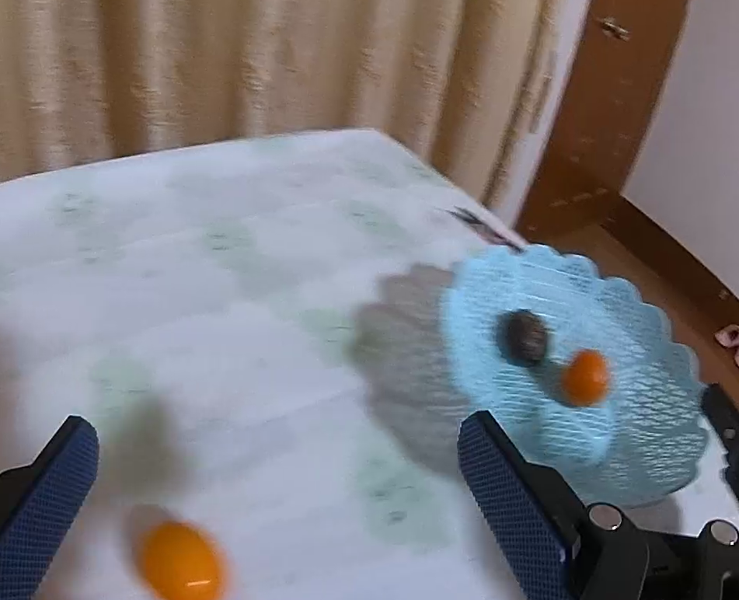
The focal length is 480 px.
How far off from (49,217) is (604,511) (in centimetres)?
43.2

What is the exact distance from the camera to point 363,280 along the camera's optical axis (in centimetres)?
37.5

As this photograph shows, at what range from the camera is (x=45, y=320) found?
10.65 inches

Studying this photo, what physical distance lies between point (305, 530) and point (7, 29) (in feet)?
1.943

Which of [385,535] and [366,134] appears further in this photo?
[366,134]

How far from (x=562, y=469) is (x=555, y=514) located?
0.238 metres

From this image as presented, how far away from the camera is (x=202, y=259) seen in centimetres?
35.1

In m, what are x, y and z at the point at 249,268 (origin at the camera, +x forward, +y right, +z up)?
(0.355, -0.090, 0.024)

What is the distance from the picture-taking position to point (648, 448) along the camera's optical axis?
0.934 ft

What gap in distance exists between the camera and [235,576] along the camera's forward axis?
0.640 feet

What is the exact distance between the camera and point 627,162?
2.053m

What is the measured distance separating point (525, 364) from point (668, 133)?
7.406 feet

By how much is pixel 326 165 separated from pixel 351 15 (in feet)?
1.257

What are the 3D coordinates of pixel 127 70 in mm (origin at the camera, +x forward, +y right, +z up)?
(511, -304, 302)

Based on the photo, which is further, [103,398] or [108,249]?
[108,249]

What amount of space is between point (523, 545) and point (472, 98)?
943 mm

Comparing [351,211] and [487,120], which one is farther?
[487,120]

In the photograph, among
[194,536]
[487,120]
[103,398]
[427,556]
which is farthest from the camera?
[487,120]

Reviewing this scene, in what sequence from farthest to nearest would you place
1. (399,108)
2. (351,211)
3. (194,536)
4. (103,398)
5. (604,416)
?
(399,108) > (351,211) > (604,416) > (103,398) > (194,536)

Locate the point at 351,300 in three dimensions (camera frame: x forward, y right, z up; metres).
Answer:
(0.355, -0.013, 0.000)

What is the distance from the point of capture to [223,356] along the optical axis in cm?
29.1

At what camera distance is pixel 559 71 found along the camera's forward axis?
1.260 metres

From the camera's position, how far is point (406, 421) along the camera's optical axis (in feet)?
0.939
